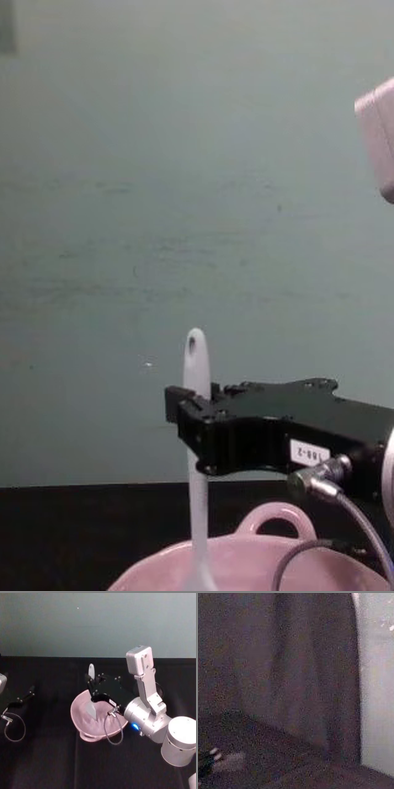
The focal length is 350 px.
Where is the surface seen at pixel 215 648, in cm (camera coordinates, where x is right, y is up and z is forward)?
(-17.3, 9.2, 79.1)

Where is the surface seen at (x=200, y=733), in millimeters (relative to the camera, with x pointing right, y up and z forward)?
(-198, -90, 744)

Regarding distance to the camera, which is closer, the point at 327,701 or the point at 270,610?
the point at 270,610

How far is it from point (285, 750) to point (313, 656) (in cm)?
30.2

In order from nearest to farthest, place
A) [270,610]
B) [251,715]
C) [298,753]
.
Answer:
[298,753], [270,610], [251,715]

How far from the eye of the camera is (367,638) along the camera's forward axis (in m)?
0.856

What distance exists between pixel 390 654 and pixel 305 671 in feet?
0.696

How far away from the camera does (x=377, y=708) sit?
0.885 meters

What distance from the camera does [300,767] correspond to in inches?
22.83

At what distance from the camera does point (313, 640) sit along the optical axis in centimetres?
84.8

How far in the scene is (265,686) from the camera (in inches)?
33.78

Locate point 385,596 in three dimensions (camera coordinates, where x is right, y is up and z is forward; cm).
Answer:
(20.6, 21.8, 78.6)

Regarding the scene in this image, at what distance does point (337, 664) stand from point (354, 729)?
0.603ft

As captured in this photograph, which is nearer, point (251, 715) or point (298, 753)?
point (298, 753)

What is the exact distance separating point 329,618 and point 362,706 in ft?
0.826

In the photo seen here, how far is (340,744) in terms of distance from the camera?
0.923 m

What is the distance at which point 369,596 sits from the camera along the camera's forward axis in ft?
2.687

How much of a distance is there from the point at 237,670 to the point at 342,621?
10.78 inches

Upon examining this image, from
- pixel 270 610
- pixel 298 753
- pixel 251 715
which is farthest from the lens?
pixel 251 715

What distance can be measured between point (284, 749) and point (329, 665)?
0.296 meters

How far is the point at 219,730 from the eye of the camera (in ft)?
2.462

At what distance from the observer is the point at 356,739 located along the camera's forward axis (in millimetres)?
919
